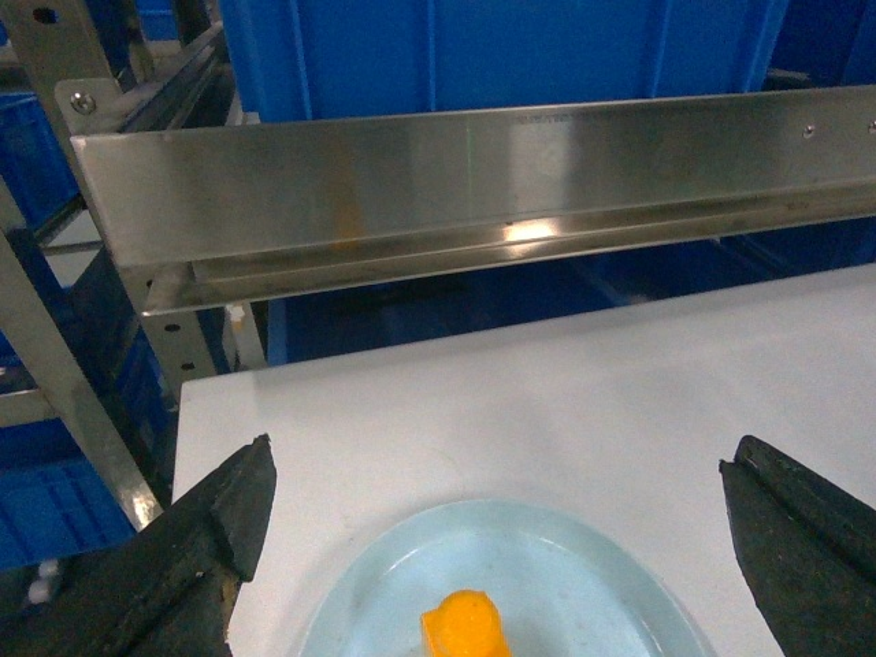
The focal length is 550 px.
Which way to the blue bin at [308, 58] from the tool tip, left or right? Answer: Left.
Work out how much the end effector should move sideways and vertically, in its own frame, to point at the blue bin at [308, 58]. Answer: Left 3.1 in / up 2.1 in.
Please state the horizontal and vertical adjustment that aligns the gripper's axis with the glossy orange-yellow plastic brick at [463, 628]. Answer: Left 0.1 in / down 5.4 in.
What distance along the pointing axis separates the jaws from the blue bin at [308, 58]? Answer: Roughly 9.4 in.
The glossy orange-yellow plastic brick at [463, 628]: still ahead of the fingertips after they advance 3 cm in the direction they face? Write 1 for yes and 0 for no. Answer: 1
